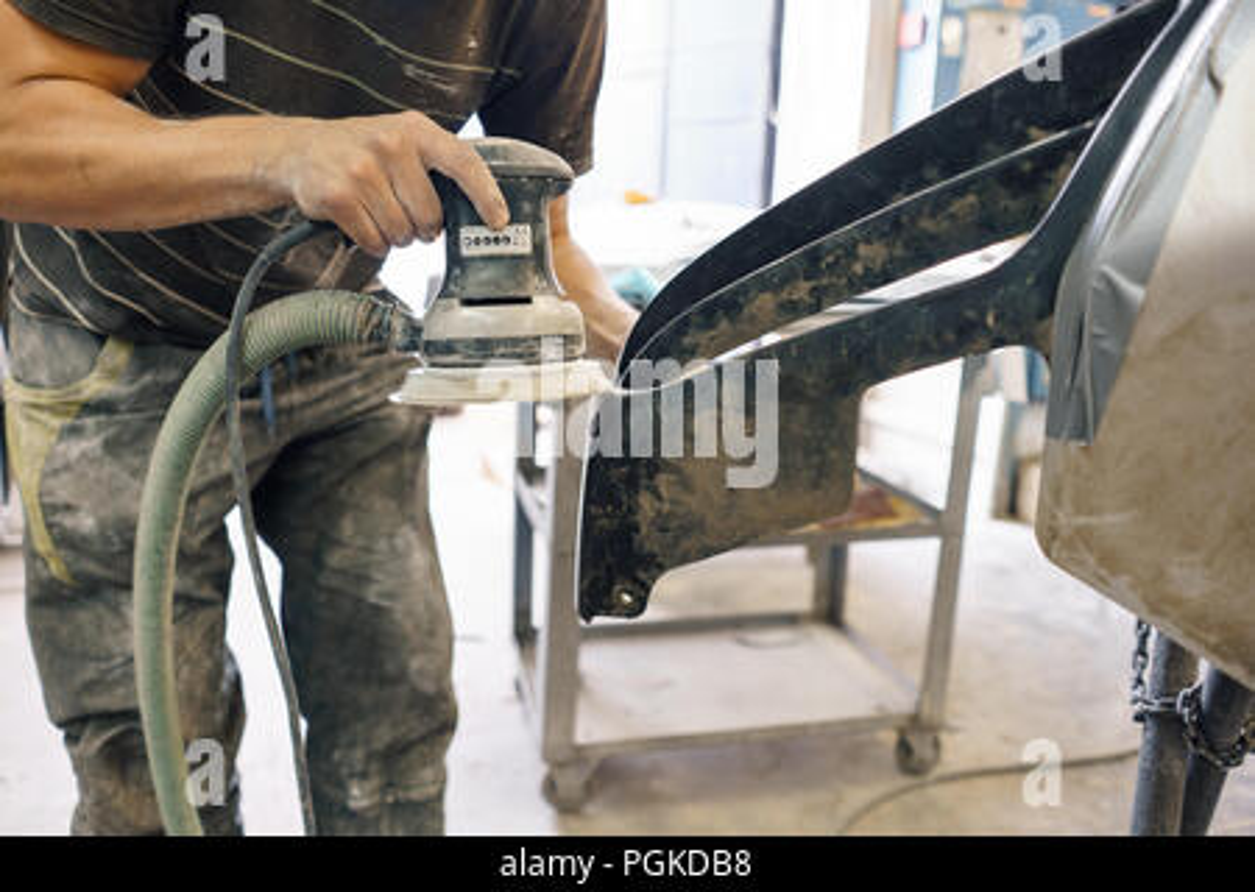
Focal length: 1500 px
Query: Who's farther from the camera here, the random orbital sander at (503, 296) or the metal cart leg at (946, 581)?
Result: the metal cart leg
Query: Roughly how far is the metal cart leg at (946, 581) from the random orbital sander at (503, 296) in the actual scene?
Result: ~1248 mm
